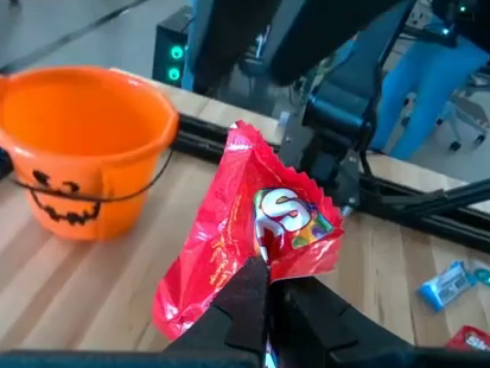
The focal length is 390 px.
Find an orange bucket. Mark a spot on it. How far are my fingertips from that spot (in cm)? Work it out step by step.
Where the fingertips would meet: pixel (271, 277), depth: about 11.0 cm
Orange bucket: pixel (78, 145), depth: about 44.4 cm
Forward = object depth - fingertip depth = 44.4 - 11.0 = 33.4 cm
Right of the fingertips: about -19.2 cm
Down from the fingertips: about -9.4 cm
Distance = sqrt(forward^2 + right^2 + down^2) = sqrt(33.4^2 + (-19.2)^2 + (-9.4)^2) = 39.7 cm
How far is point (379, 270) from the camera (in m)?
0.474
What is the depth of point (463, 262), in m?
0.491
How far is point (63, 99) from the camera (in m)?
0.409
